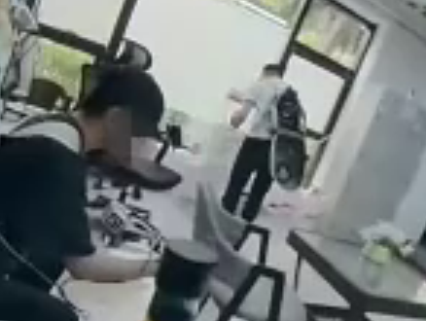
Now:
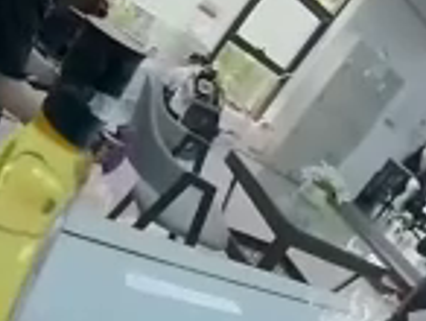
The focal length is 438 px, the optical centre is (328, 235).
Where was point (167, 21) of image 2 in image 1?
[202, 117]
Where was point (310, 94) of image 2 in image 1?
[351, 152]
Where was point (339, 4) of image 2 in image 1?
[358, 58]
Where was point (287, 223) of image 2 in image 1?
[358, 289]
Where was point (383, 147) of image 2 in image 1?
out of view
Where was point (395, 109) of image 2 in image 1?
out of view
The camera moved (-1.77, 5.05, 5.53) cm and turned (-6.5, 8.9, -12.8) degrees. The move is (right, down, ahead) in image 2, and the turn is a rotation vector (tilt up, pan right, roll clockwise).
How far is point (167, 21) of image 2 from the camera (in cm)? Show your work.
Match in image 1: (202, 117)
Lens distortion: too large to triangulate
Depth ≈ 384.4 cm
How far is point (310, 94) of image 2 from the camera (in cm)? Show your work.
Match in image 1: (351, 152)
Lens distortion: small
With the camera's turn undone = (351, 152) rotated by (6.5, -8.9, 12.8) degrees = (307, 99)
Shift in y = 99 − 94 = 5 px, too small to triangulate
Depth ≈ 438.3 cm
